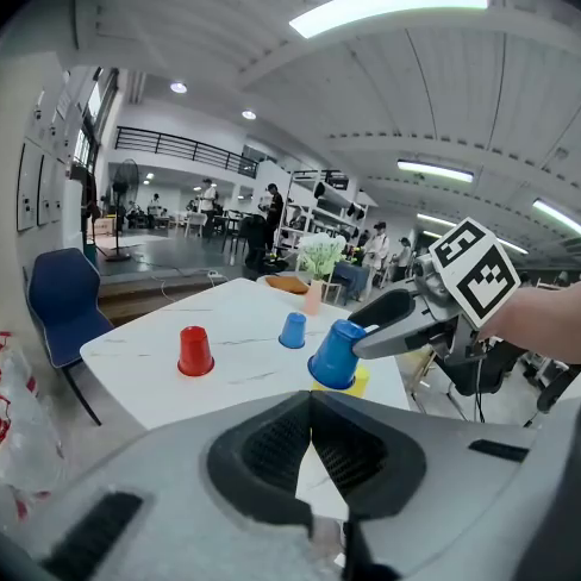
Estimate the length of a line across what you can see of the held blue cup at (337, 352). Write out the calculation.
Actual span: about 5.3 cm
Edge pixels: (318, 347), (358, 359)
Apparent span = sqrt((358 - 318)^2 + (359 - 347)^2) = 42 px
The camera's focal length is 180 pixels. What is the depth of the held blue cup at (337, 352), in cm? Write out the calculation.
Depth = focal length * actual span / apparent span = 180 * 5.3 / 42 = 22.7 cm
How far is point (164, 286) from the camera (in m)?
1.701
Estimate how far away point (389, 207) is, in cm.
489.5
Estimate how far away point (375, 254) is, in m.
3.152
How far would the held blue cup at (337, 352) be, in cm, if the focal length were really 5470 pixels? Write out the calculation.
Depth = focal length * actual span / apparent span = 5470 * 5.3 / 42 = 690.3 cm
